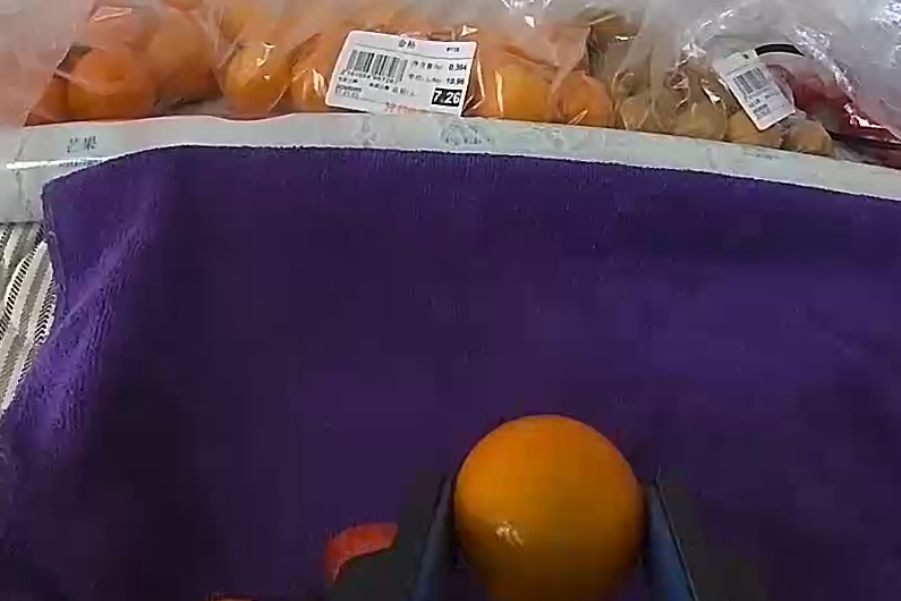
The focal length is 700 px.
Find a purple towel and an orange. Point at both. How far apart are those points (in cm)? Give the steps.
Purple towel: at (285, 333), depth ~ 17.7 cm
Orange: at (543, 497), depth ~ 10.5 cm
Gap across the image ~ 7.3 cm
Depth gap = 17.7 - 10.5 = 7.2 cm
Total distance = sqrt(gap across the image**2 + depth gap**2) = sqrt(7.3**2 + 7.2**2) = 10.3 cm
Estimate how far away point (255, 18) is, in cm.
26.6
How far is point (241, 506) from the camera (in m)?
0.14
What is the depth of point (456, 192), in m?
0.20
